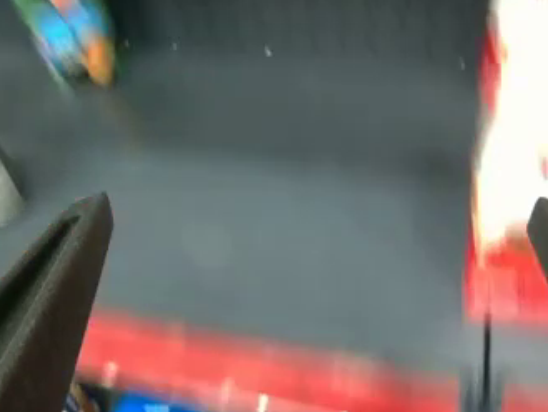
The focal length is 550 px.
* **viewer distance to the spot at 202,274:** 0.340 m
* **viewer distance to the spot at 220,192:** 0.394 m
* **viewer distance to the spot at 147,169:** 0.422 m
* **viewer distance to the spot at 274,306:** 0.315 m
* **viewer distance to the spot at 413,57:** 0.490 m
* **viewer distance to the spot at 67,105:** 0.500 m
